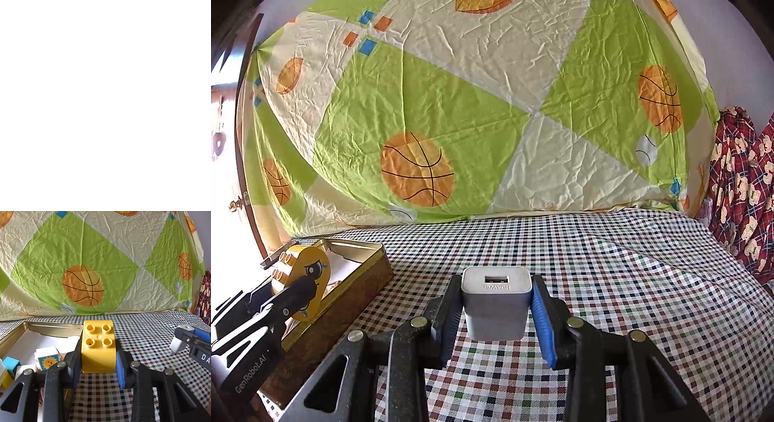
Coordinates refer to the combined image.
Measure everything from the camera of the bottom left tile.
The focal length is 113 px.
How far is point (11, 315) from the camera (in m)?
0.400
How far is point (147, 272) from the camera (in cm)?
42.5
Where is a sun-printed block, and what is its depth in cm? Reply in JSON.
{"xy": [48, 361], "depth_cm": 16.2}
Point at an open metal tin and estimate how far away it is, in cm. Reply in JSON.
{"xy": [8, 341], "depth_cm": 21.7}
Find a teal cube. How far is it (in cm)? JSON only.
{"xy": [11, 364], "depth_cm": 15.0}
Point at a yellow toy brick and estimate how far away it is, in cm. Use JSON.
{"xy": [99, 352], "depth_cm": 9.5}
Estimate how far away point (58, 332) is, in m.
0.303
